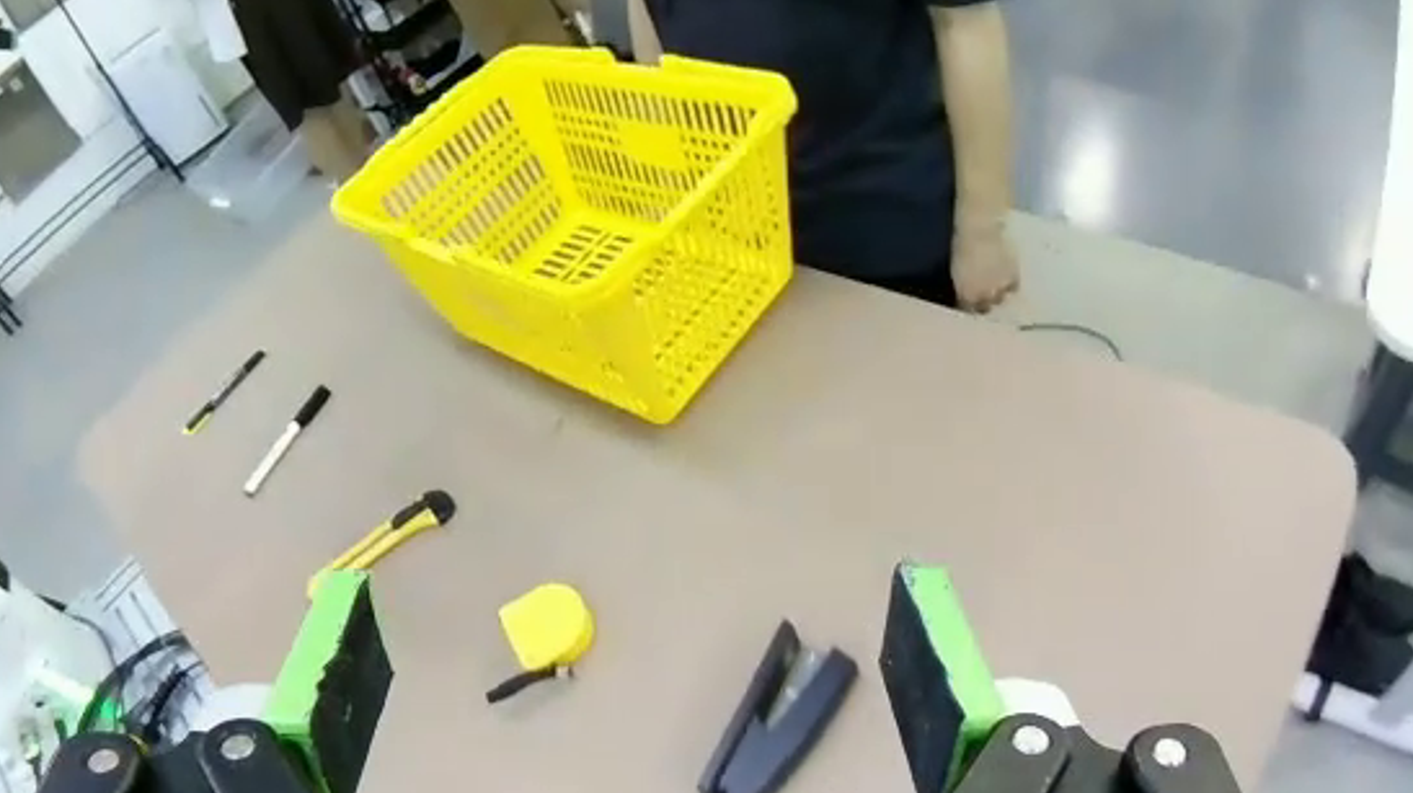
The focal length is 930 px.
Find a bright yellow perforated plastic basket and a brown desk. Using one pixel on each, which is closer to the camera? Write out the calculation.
Bright yellow perforated plastic basket: pixel (572, 215), depth: about 96.7 cm
Brown desk: pixel (1037, 486), depth: about 58.2 cm
Depths: 58.2 < 96.7
Closer to the camera: brown desk
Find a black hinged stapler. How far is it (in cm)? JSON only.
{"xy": [778, 714], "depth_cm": 51.2}
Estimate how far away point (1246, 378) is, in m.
1.562
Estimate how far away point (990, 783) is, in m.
0.087
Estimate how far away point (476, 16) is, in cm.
225.8
